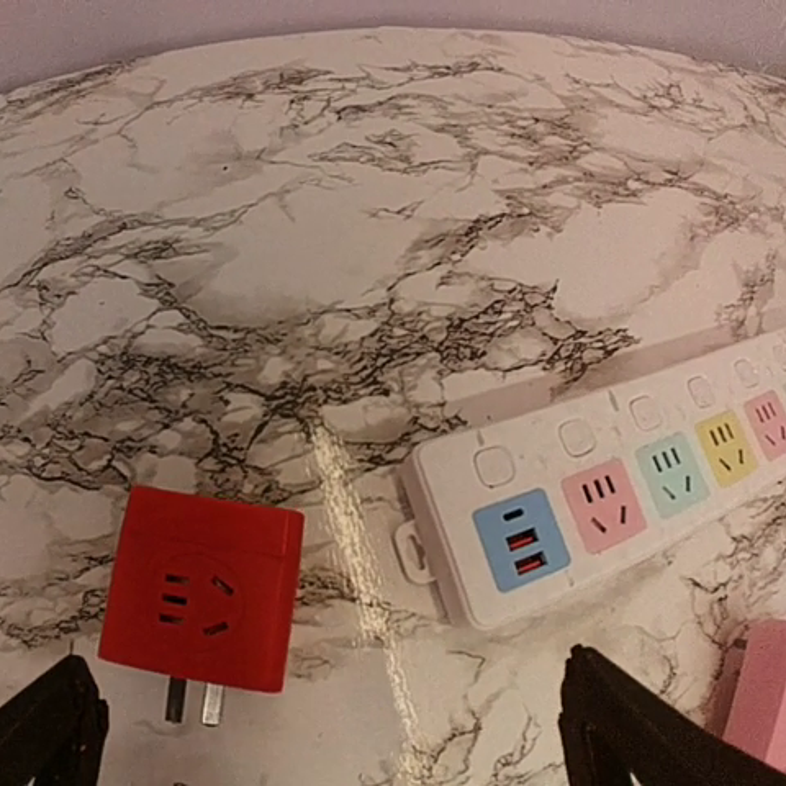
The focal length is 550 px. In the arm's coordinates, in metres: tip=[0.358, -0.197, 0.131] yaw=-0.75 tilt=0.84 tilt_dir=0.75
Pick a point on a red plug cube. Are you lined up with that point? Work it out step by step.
Red plug cube: pixel (203, 608)
Where the gripper would land if lowered straight down: (310, 659)
Offset right in the image ≈ -0.035 m
Offset up in the image ≈ 0.018 m
Image right, in the arm's axes = (cos(yaw), sin(yaw)) = (cos(-0.75), sin(-0.75)) = (0.732, -0.682)
Image up, in the arm's axes = (-sin(yaw), cos(yaw)) = (0.682, 0.732)
Move = offset right × image right + offset up × image up = -0.035 × (0.732, -0.682) + 0.018 × (0.682, 0.732) = (-0.013, 0.037) m
Goal = tip + move = (0.358, -0.197) + (-0.013, 0.037) = (0.345, -0.160) m
Distance to move = √((-0.013)² + 0.037²) = 0.039 m
Lined up (within 0.02 m)? 0.039 ≥ 0.02, so no
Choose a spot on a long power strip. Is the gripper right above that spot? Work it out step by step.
Long power strip: pixel (642, 475)
Where the gripper would land if lowered straight down: (310, 659)
Offset right in the image ≈ 0.143 m
Offset up in the image ≈ 0.066 m
Image right, in the arm's axes = (cos(yaw), sin(yaw)) = (cos(-0.75), sin(-0.75)) = (0.732, -0.682)
Image up, in the arm's axes = (-sin(yaw), cos(yaw)) = (0.682, 0.732)
Move = offset right × image right + offset up × image up = 0.143 × (0.732, -0.682) + 0.066 × (0.682, 0.732) = (0.150, -0.049) m
Goal = tip + move = (0.358, -0.197) + (0.150, -0.049) = (0.508, -0.246) m
Distance to move = √(0.150² + (-0.049)²) = 0.158 m
Lined up (within 0.02 m)? 0.158 ≥ 0.02, so no
